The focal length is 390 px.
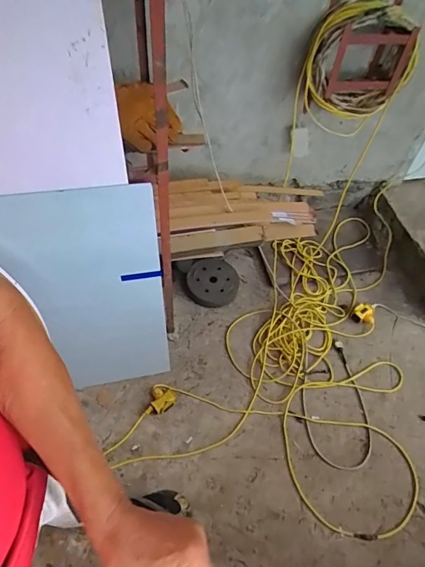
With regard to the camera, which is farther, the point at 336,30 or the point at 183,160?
the point at 183,160

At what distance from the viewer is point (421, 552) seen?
112.7 cm

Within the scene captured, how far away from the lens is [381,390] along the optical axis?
142.9 centimetres

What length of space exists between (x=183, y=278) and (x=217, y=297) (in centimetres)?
16.0

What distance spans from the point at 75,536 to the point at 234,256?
44.42 inches

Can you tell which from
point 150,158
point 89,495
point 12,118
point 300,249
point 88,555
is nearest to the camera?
point 89,495

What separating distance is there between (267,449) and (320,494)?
0.203 m

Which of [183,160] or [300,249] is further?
[300,249]

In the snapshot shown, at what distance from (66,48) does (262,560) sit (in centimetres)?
132.0

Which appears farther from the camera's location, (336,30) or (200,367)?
(200,367)

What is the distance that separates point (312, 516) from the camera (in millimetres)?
1181

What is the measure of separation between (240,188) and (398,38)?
0.675 metres

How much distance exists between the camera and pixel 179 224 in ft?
4.499

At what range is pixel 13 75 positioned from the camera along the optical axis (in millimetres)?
687

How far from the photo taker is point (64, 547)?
43.23 inches

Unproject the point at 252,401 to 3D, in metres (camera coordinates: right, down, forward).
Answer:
(0.138, 0.412, 1.366)

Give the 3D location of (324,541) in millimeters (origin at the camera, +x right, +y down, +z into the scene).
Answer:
(326, 753, 1143)

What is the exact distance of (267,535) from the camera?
3.782 ft

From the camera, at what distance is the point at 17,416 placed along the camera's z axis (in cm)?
37.4

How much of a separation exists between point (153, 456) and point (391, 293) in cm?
116.5

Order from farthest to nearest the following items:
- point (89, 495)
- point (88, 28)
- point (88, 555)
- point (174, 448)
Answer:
point (174, 448) > point (88, 555) > point (88, 28) > point (89, 495)

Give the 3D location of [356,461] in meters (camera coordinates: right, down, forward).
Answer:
(0.470, 0.581, 1.276)

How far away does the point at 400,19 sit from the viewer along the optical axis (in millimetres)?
1166
